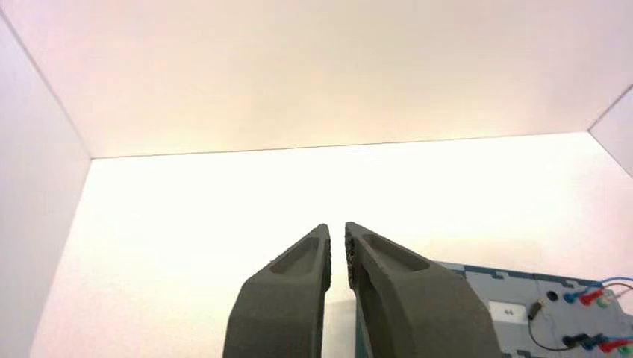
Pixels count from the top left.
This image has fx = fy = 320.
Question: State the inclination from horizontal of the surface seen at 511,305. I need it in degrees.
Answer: 1°

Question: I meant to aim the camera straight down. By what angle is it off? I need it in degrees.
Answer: 38°

